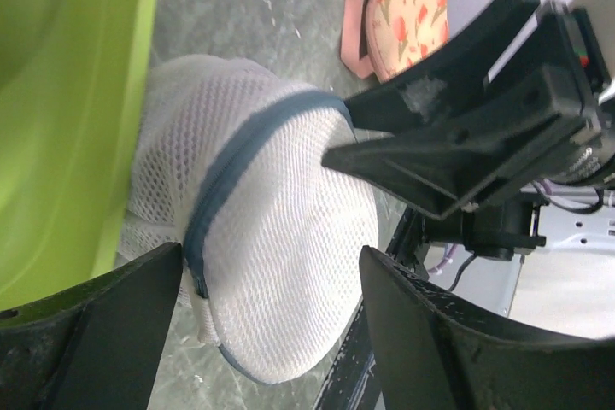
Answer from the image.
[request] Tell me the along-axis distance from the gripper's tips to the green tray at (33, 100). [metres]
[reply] The green tray at (33, 100) lies ahead of the gripper tips, along the gripper axis, by 0.096 m.
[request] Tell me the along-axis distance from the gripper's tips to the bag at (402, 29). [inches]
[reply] The axial distance from the jaws to the bag at (402, 29) is 13.3 in.
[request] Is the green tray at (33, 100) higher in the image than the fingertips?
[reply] Yes.
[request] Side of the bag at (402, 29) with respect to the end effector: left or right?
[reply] To bring the tool in line with the bag at (402, 29), nudge it right.
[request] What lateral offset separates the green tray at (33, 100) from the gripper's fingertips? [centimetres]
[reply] The side-to-side move that centers the gripper on the green tray at (33, 100) is 13.8 cm left.
